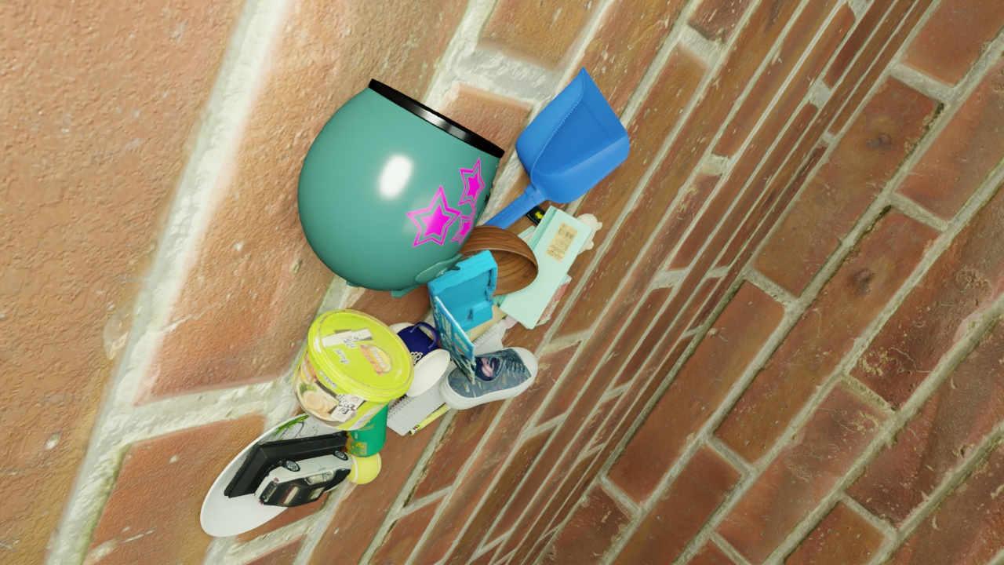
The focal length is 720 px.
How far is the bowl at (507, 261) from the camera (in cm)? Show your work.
Opposite edges: (475, 227), (526, 286)
True size ≈ 11.5 cm
Apparent size = √((526 − 475)² + (286 − 227)²) = 78 px
Depth = focal length × true size ÷ apparent size = 720 × 11.5 ÷ 78 = 106.2 cm
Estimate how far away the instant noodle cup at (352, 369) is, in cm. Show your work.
Opposite edges: (294, 371), (413, 371)
True size ≈ 15.3 cm
Apparent size = 413 − 294 = 119 px
Depth = focal length × true size ÷ apparent size = 720 × 15.3 ÷ 119 = 92.6 cm
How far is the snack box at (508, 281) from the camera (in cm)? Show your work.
Opposite edges: (477, 226), (488, 328)
True size ≈ 17.3 cm
Apparent size = √((488 − 477)² + (328 − 226)²) = 103 px
Depth = focal length × true size ÷ apparent size = 720 × 17.3 ÷ 103 = 120.9 cm
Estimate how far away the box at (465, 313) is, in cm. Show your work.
Opposite edges: (480, 251), (470, 379)
True size ≈ 17.8 cm
Apparent size = √((480 − 470)² + (379 − 251)²) = 128 px
Depth = focal length × true size ÷ apparent size = 720 × 17.8 ÷ 128 = 100.1 cm
